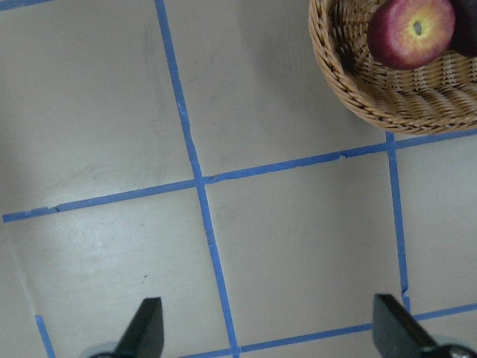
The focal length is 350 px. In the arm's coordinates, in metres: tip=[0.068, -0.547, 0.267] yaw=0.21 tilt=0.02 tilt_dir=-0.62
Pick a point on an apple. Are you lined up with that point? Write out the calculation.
Apple: at (410, 31)
Where the gripper would land: (247, 198)
Gap right in the picture ≈ 0.153 m
Gap up in the picture ≈ 0.169 m
Picture right, in the arm's axes = (cos(yaw), sin(yaw)) = (cos(0.21), sin(0.21)) = (0.978, 0.208)
Picture up, in the arm's axes = (-sin(yaw), cos(yaw)) = (-0.208, 0.978)
Move = gap right × picture right + gap up × picture up = 0.153 × (0.978, 0.208) + 0.169 × (-0.208, 0.978) = (0.114, 0.197) m
Target = tip + move = (0.068, -0.547) + (0.114, 0.197) = (0.182, -0.350) m
Length of the move = √(0.114² + 0.197²) = 0.228 m
Lined up (within 0.02 m)? 0.228 ≥ 0.02, so no
